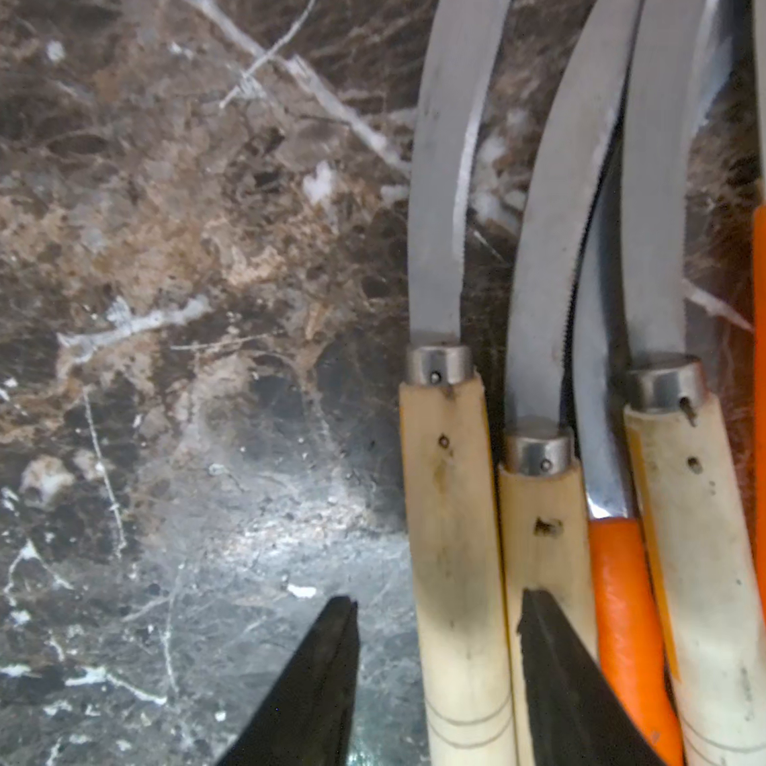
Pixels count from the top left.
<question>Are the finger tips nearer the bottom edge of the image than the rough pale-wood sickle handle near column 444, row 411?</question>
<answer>Yes.</answer>
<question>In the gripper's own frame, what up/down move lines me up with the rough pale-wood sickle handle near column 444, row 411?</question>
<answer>Go 3.4cm up.</answer>
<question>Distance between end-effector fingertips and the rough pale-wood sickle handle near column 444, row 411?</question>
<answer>Distance is 4.0cm.</answer>
